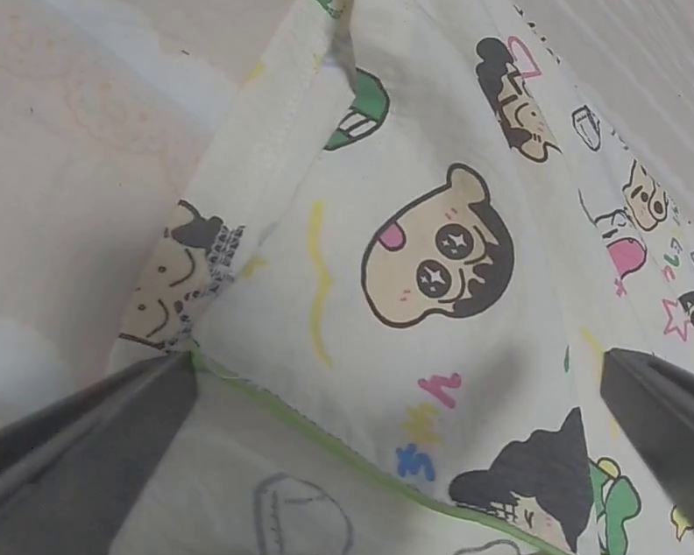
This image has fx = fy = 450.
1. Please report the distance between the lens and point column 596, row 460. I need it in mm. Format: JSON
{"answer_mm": 152}
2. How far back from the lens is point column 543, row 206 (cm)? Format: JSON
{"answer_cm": 15.8}
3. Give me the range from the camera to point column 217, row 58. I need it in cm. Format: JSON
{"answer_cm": 11.0}
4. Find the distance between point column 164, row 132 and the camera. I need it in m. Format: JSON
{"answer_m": 0.100}
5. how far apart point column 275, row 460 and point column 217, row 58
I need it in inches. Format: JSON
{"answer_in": 3.9}
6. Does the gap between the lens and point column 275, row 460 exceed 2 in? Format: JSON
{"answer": true}
